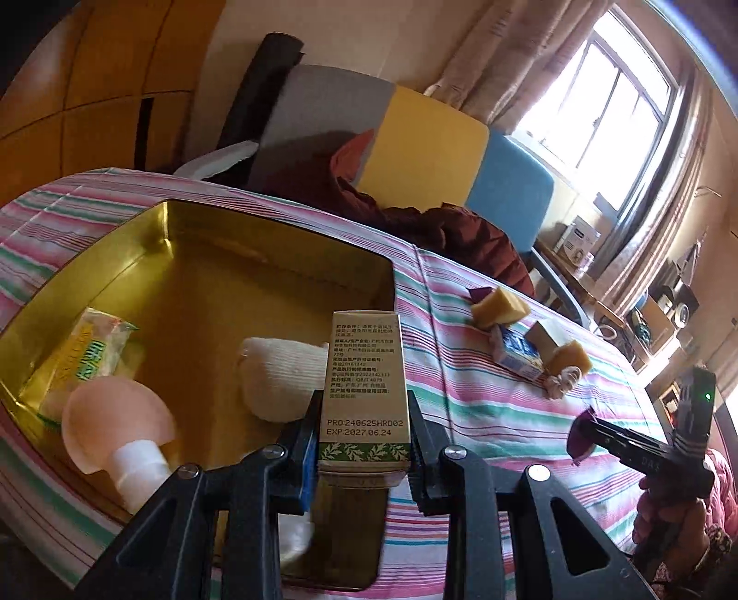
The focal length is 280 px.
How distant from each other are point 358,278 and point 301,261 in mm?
63

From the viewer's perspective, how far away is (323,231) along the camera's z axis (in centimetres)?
38.5

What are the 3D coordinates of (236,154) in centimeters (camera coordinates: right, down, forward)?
(-36.8, -49.0, 66.7)

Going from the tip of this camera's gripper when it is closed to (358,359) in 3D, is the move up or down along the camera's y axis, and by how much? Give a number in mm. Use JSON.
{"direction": "up", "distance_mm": 20}

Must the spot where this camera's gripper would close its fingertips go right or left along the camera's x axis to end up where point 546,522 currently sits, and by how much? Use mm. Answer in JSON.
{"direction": "right", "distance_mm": 44}

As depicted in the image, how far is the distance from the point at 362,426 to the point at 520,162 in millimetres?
1166

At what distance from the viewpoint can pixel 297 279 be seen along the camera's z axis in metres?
0.292

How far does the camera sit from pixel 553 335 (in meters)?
0.327

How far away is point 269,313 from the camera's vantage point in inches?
9.69

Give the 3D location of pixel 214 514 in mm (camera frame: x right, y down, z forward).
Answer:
(-44, 57, 61)

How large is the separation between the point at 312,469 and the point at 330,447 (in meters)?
0.010

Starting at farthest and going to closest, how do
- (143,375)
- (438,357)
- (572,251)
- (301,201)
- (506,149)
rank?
1. (572,251)
2. (506,149)
3. (301,201)
4. (438,357)
5. (143,375)

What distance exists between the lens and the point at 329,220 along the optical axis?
0.424 meters

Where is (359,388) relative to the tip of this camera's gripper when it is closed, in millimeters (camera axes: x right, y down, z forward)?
(-1, -10, -29)

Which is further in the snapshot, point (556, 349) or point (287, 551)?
point (556, 349)

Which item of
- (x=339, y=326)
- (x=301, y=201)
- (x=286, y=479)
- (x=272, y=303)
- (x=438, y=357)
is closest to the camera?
(x=286, y=479)

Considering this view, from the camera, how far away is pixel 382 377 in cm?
10.5

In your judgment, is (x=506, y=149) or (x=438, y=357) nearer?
(x=438, y=357)

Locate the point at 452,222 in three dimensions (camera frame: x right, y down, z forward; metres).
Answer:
(0.213, -0.236, 0.620)

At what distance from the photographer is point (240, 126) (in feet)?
2.576

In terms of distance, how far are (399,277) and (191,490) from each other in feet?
1.116

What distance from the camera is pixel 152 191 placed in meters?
0.343

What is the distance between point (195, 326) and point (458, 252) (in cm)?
61.3

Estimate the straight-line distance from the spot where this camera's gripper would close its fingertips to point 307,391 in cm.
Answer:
3.7

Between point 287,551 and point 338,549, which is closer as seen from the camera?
point 287,551

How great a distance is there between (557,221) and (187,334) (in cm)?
169.1

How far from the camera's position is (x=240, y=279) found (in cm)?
26.4
